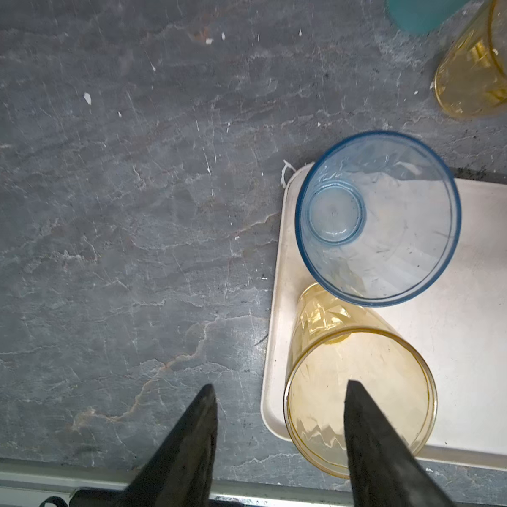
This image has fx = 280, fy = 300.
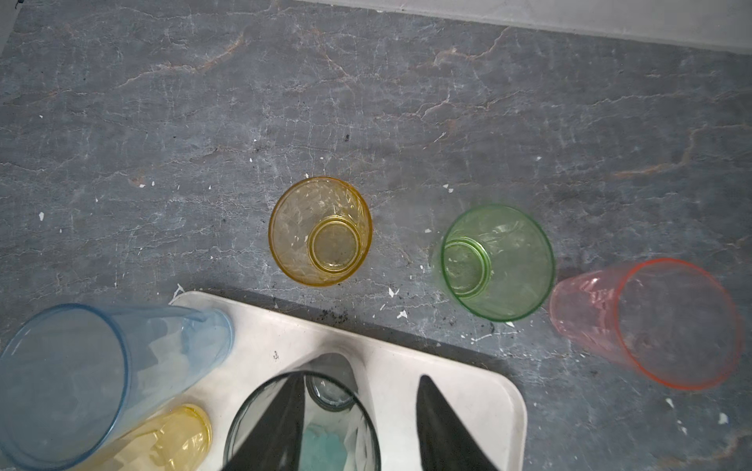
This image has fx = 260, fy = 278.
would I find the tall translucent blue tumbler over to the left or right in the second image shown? Left.
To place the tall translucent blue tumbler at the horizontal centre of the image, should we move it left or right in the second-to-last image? Left.
